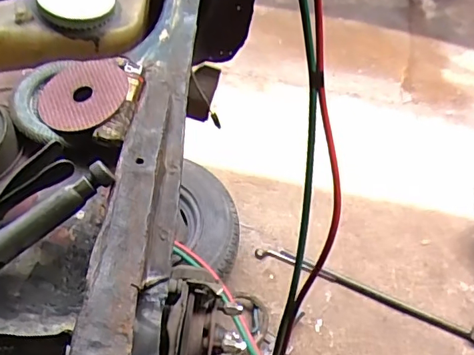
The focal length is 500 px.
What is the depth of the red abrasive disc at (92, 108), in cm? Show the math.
Edge pixels: (38, 94), (126, 94)
Physical span ≈ 6.7 cm
Apparent span = 126 − 38 = 88 px
Distance from the camera = focal length × physical span ÷ apparent span = 500 × 6.7 ÷ 88 = 38.1 cm
